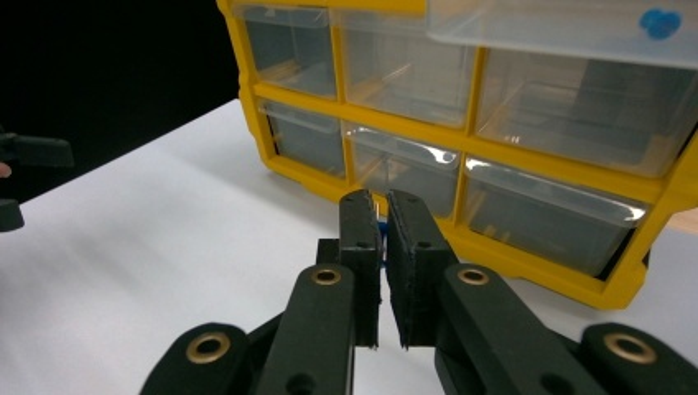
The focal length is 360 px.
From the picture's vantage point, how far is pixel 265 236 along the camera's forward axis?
0.38 m

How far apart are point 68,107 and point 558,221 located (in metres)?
1.32

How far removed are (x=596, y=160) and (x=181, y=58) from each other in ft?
4.71

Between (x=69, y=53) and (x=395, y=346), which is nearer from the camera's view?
(x=395, y=346)

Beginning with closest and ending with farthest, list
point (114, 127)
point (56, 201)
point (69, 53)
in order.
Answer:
point (56, 201) < point (69, 53) < point (114, 127)

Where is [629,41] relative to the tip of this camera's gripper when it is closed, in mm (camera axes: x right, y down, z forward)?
(83, -57, 4)

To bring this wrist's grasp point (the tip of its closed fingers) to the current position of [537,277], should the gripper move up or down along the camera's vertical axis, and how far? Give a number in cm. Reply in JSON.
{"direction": "down", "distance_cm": 5.8}

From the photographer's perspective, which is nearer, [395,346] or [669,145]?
[669,145]

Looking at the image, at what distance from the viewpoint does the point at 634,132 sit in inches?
7.96

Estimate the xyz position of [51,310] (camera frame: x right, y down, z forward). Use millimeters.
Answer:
(-271, 103, 324)

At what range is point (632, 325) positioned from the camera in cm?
26.5

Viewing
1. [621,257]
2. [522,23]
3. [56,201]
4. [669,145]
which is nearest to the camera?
[522,23]

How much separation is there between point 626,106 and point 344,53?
19.8cm

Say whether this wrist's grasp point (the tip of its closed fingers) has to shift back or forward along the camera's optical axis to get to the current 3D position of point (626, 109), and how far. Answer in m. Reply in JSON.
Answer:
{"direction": "forward", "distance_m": 0.087}

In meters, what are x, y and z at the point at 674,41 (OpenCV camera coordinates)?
(0.101, -0.048, 0.110)

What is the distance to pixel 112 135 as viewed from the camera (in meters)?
1.20

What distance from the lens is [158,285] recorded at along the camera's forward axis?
337 mm

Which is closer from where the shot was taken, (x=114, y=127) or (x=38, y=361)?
(x=38, y=361)

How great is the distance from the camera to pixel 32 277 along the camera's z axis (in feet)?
1.18

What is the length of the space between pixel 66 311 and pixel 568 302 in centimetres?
43.3

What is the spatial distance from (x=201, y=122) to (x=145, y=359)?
42.3 centimetres

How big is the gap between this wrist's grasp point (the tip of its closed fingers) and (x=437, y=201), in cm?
22.7

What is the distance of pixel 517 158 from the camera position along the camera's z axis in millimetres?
246

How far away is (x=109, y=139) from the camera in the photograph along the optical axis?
1.20 m

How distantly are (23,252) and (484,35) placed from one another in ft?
1.62

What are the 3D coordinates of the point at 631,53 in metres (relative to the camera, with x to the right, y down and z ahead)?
(0.093, -0.047, 0.116)

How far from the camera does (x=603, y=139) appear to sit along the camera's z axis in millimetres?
214
